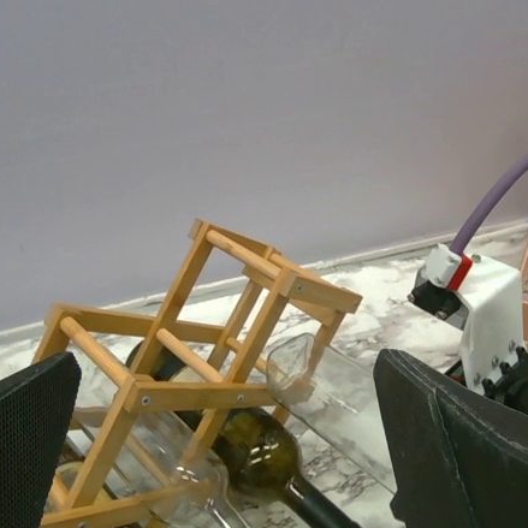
[request] What direction, left or right, puts the gripper in line with the dark green wine bottle at x=255, y=445?
[reply] Right
[request] Along the approach vector, what's the offset from the TCP to the wooden wine rack at x=294, y=288?
[reply] Roughly 19.7 centimetres
[request] In this picture, the wooden wine rack at x=294, y=288 is left of the gripper or right?
[reply] Right
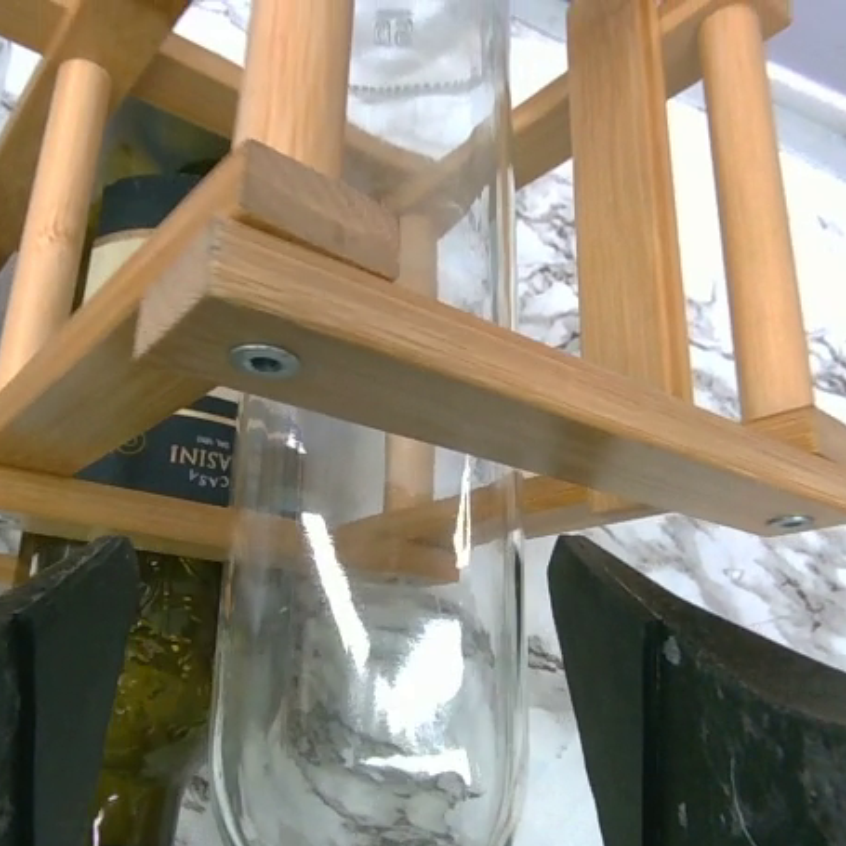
[request] What direction, left or right, puts the gripper in line with the wine bottle at x=170, y=463?
[reply] Left
[request] Along the approach vector, what's the offset from the TCP to the wine bottle at x=170, y=463?
[reply] Roughly 5.2 centimetres
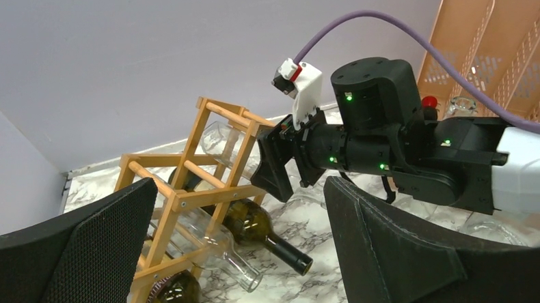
[request] What direction, left or right, puts the gripper in line with the wooden wine rack at x=156, y=266?
[reply] Left
[request] Along the approach vector, what's the offset from the TCP to the dark green wine bottle at x=248, y=220?
[reply] Roughly 13.1 centimetres
